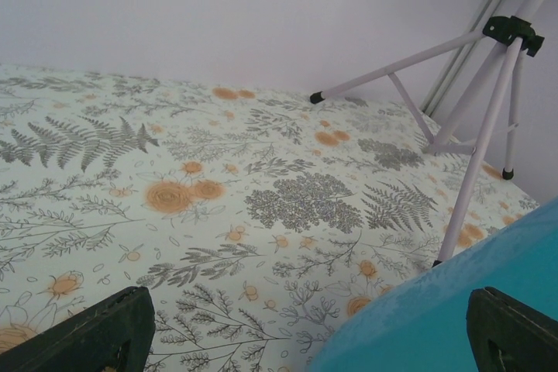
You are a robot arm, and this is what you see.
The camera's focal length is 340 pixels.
1. tool tip to the stand leg located at <504, 77>, distance please
Measure in inches. Roughly is fine.
16
